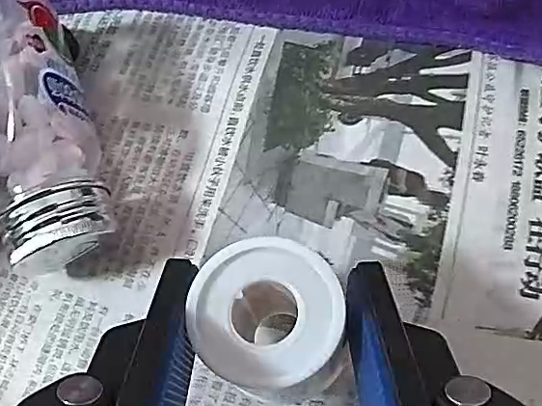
Prompt: What gripper opening do I need for the white spool at x=263, y=305?
A. 48 mm
B. 28 mm
C. 139 mm
D. 82 mm
Response: B

